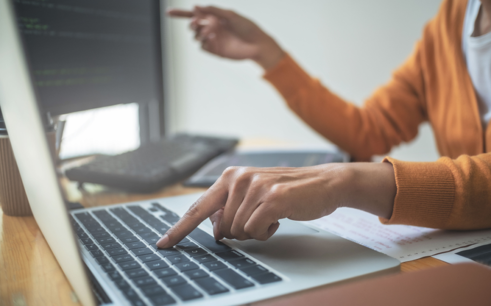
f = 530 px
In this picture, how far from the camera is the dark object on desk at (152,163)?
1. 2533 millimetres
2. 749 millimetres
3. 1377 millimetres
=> 2
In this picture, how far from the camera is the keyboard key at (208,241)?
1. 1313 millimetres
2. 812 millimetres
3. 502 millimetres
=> 3
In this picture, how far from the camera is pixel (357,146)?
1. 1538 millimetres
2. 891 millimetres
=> 2
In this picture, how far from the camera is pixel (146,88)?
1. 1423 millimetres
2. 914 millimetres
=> 2
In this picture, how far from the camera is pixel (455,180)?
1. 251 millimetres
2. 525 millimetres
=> 2
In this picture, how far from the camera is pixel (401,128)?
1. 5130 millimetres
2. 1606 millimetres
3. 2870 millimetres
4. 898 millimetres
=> 4
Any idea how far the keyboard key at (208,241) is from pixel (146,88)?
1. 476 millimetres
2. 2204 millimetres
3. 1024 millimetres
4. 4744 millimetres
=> 1
